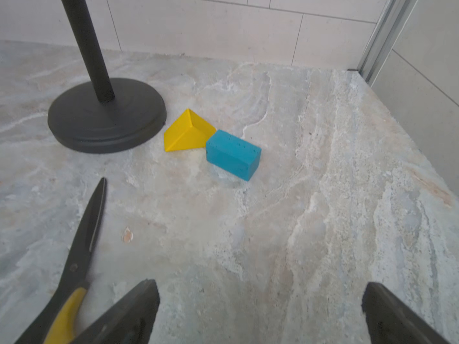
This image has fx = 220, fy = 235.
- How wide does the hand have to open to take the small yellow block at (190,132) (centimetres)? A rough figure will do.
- Close to 4 centimetres.
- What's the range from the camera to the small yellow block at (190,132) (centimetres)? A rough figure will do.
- That's 23 centimetres.
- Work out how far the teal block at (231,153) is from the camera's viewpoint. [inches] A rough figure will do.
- It's roughly 8 inches from the lens.
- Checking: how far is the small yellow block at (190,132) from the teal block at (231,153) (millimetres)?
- Somewhere around 52 millimetres.
